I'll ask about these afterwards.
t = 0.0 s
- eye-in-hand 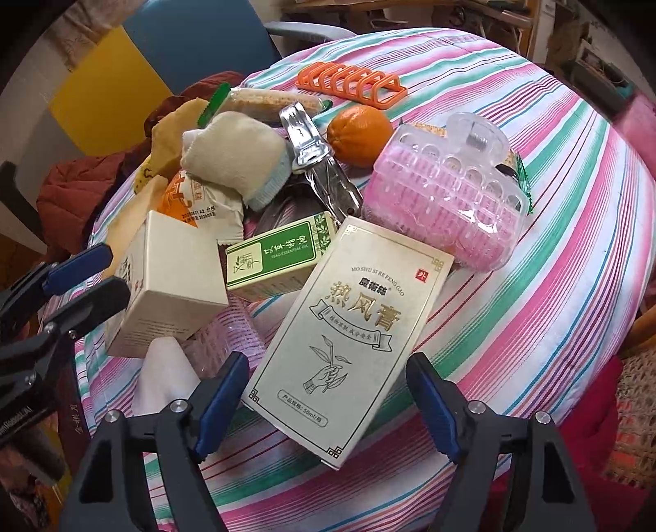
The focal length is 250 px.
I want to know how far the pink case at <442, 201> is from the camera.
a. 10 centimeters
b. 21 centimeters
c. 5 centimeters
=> a
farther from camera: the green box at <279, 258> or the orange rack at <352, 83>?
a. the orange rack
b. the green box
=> a
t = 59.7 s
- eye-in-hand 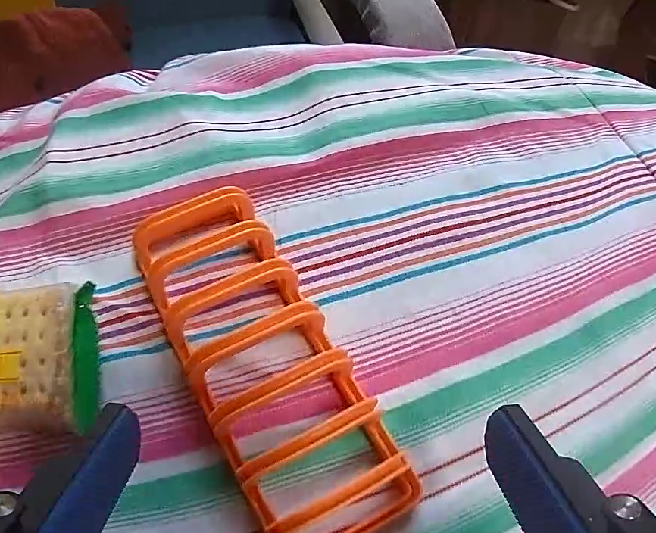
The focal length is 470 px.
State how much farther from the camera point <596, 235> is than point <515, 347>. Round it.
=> 3 centimeters
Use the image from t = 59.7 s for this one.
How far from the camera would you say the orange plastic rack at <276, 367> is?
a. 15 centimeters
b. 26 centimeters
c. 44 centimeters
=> a
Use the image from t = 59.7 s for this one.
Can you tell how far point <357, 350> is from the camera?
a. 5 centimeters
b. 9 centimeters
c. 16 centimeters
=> c
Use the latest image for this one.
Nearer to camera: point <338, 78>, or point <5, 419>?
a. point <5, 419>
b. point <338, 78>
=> a
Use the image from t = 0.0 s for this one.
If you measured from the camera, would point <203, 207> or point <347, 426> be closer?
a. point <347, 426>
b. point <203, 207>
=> a
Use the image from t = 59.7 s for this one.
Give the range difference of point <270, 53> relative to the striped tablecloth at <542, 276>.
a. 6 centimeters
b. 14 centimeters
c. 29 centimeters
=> a
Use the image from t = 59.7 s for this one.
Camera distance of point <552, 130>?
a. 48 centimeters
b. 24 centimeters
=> b
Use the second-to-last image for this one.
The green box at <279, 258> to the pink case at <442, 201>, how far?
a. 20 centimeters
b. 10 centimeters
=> b
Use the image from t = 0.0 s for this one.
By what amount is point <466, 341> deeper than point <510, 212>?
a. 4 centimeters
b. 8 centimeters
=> a
